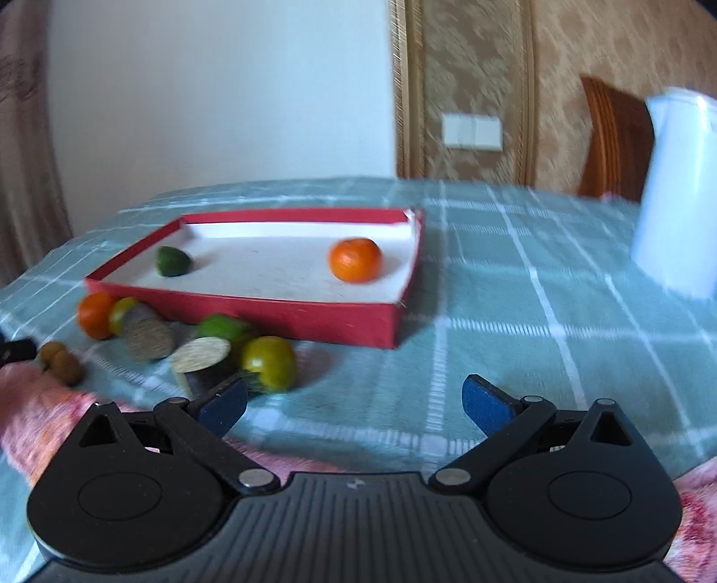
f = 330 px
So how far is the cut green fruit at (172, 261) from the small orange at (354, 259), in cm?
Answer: about 19 centimeters
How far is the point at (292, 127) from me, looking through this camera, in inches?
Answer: about 33 inches
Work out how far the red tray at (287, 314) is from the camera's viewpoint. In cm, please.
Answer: about 21 centimeters
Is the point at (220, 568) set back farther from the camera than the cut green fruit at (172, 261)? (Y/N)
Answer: N
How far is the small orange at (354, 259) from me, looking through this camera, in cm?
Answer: about 27 centimeters
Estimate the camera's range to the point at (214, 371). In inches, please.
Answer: about 6 inches
